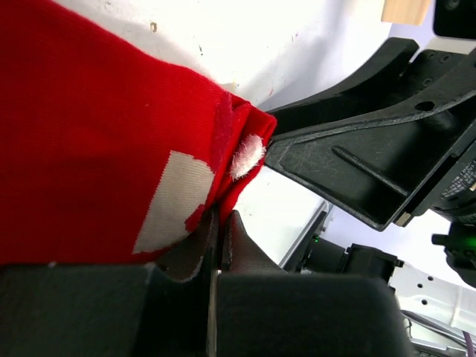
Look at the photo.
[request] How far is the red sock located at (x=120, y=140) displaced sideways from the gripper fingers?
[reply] 3.0 centimeters left
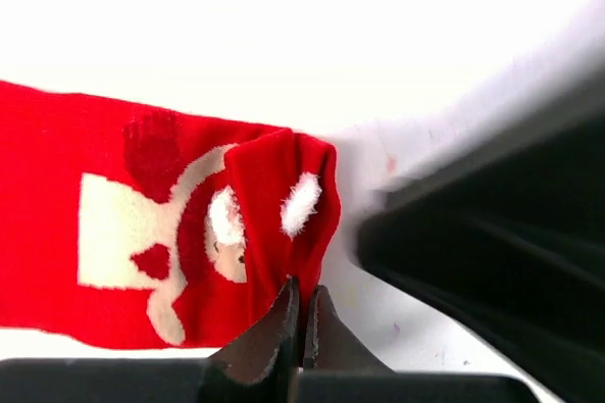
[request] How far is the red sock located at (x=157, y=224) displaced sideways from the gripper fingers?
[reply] 5.3 centimeters left
